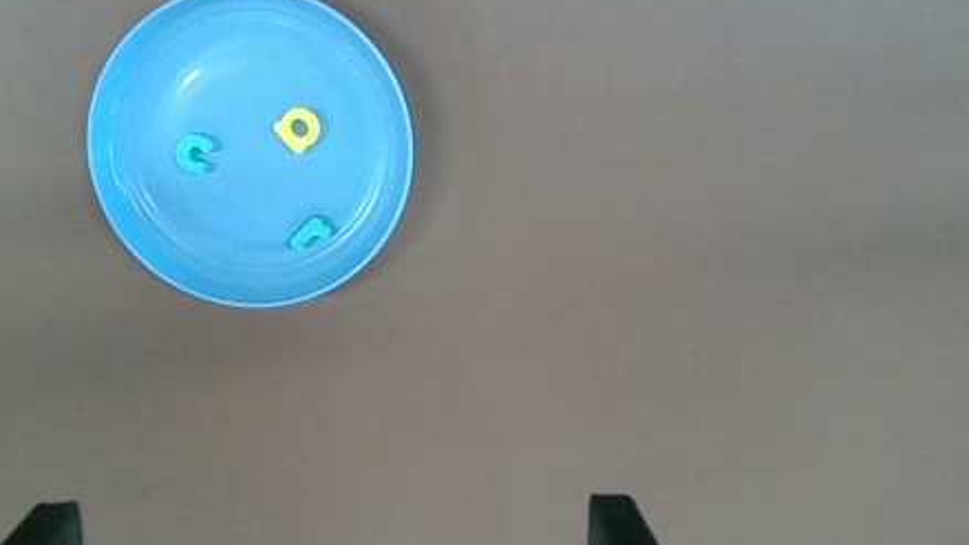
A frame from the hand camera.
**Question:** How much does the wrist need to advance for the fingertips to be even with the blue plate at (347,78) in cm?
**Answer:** 36.8 cm

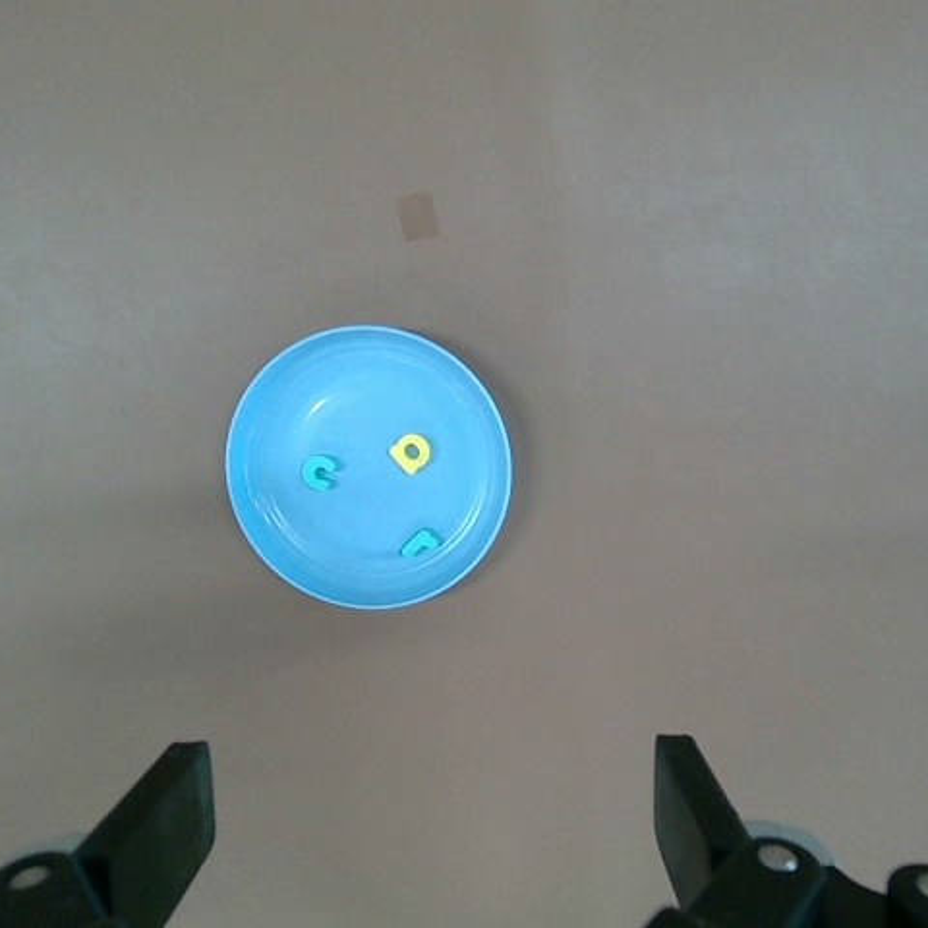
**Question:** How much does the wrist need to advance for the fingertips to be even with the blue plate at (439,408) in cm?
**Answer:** 36.8 cm

